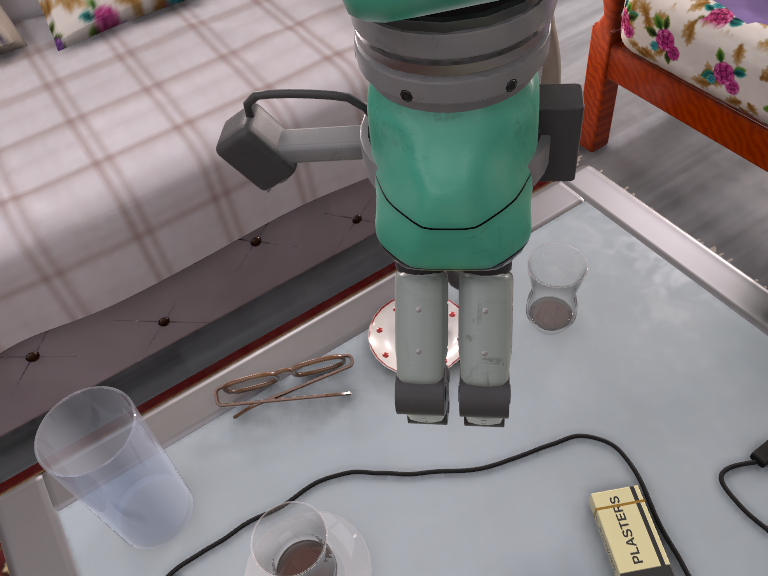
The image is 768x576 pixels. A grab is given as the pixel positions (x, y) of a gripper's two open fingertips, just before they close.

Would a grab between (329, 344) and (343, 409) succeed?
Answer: No

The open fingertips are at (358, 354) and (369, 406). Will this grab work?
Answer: No

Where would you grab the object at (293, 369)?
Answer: [[288, 359], [294, 426]]

